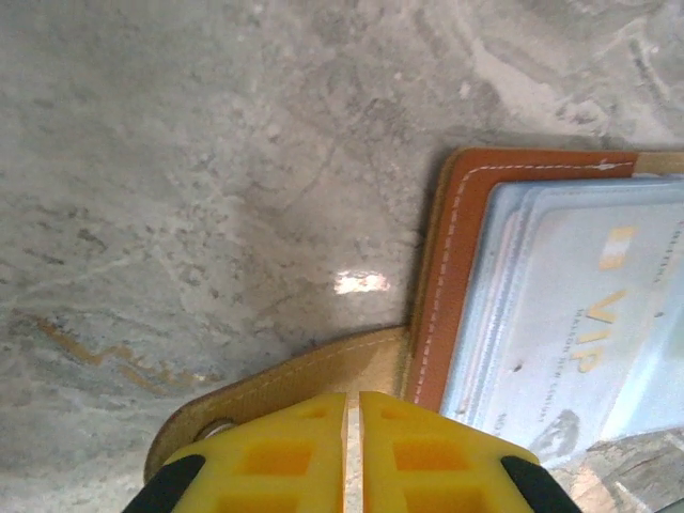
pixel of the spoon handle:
Can't see any spoon handle.
